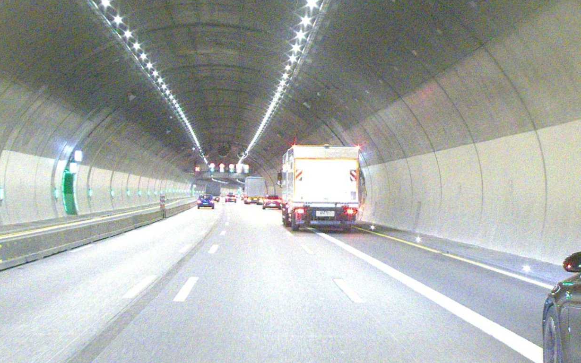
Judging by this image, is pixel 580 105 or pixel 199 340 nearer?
pixel 199 340

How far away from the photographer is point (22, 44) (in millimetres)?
51105

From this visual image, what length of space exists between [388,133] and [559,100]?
40529mm

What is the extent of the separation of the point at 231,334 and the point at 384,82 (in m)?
45.4

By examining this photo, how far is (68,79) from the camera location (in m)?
65.0

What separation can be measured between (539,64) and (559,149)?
2787 mm

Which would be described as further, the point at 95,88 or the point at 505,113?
the point at 95,88

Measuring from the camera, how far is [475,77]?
141 feet

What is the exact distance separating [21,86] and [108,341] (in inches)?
1665

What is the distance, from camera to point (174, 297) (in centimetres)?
2293

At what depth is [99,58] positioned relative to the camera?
65.0m

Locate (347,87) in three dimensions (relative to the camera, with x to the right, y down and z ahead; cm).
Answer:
(261, -427, 7403)

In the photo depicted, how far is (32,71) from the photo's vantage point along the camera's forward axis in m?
56.5

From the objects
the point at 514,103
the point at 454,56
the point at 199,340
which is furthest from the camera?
the point at 454,56

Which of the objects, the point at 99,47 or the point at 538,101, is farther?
the point at 99,47

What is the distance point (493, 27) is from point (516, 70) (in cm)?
162

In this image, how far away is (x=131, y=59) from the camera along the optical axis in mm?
71107

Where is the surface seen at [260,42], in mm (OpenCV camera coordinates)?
(-1329, -6065, 71538)

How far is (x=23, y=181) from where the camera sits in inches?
2699

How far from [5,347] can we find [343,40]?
43.9m

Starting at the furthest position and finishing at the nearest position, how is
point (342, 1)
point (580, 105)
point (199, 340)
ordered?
point (342, 1), point (580, 105), point (199, 340)

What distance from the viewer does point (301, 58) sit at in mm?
73335

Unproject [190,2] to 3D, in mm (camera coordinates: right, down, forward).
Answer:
(-3498, -6216, 56721)
